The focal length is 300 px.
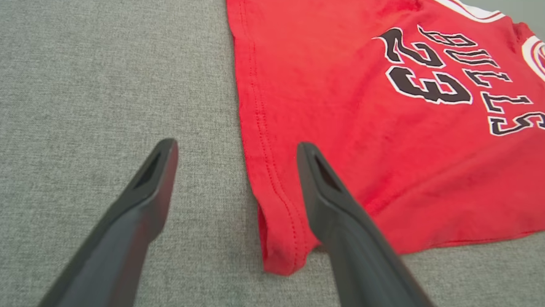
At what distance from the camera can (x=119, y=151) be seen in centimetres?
15.6

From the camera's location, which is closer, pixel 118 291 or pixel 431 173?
pixel 118 291

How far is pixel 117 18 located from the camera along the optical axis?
8.27 inches

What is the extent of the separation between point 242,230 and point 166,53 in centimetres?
13.6

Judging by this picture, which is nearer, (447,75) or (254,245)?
(254,245)

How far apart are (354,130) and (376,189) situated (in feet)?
0.143

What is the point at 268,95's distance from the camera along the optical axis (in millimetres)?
207

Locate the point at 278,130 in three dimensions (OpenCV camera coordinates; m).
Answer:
(0.004, -0.015, 0.193)

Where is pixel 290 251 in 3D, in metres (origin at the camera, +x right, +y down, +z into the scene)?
(0.008, 0.044, 0.141)

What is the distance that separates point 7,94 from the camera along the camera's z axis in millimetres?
152

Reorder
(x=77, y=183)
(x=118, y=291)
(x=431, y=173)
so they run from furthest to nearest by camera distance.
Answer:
(x=431, y=173) → (x=77, y=183) → (x=118, y=291)

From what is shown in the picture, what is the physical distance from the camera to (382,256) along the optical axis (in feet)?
0.229

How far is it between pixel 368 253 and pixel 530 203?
21.8 cm

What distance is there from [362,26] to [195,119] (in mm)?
213

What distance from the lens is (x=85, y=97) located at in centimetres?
16.6

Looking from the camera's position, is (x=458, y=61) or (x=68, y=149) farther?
(x=458, y=61)

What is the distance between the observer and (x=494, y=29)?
39.8cm

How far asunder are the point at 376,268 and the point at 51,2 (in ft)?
0.904

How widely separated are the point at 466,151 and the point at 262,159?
0.519ft

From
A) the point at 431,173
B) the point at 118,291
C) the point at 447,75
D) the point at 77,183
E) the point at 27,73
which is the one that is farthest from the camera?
the point at 447,75

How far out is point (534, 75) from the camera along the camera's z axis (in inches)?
13.71

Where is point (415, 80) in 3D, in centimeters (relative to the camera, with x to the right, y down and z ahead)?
(12.1, -6.3, 27.0)

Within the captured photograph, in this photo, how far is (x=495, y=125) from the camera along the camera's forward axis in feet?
0.886
